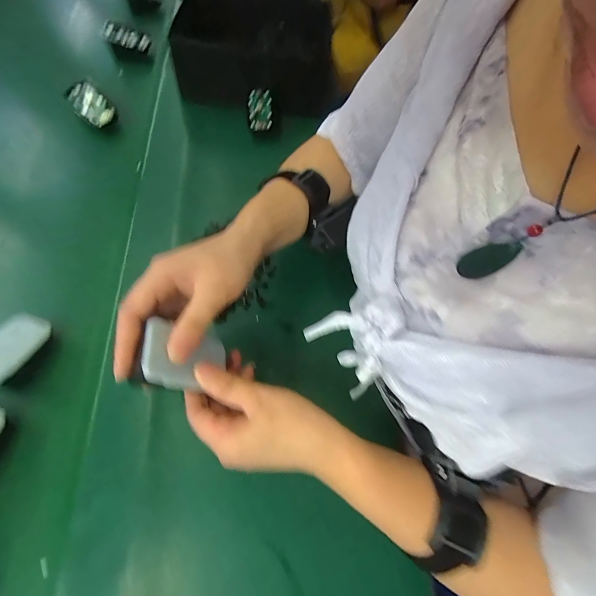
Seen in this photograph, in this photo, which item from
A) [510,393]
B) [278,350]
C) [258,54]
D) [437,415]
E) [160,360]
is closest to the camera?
[510,393]

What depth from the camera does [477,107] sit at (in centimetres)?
18.0

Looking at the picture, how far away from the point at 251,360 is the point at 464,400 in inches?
9.41

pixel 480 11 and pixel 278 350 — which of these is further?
pixel 278 350

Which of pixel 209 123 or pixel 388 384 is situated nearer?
pixel 388 384

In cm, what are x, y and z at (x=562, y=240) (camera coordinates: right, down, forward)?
(12.2, -2.6, 14.9)

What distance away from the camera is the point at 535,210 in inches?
6.10

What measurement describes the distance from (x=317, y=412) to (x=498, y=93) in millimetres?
220

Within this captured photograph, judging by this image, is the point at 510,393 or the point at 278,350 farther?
the point at 278,350

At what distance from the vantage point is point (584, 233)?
14.1 cm

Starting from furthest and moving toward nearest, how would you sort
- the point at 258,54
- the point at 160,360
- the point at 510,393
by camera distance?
the point at 258,54 → the point at 160,360 → the point at 510,393

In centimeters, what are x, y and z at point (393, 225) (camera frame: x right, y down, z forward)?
(6.5, -5.0, 22.0)

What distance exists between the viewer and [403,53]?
25.0 centimetres

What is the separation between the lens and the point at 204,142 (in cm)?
51.4

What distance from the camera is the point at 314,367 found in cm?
38.3

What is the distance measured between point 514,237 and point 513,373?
0.225ft

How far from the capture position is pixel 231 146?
518mm

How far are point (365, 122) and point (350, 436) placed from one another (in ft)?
0.869

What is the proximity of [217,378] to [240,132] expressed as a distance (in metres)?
0.426

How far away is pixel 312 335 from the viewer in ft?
0.767

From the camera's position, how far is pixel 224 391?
9.08 inches

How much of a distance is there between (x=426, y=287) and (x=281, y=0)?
65.3 cm

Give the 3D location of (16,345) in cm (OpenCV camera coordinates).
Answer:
(-26.3, 4.5, 30.3)
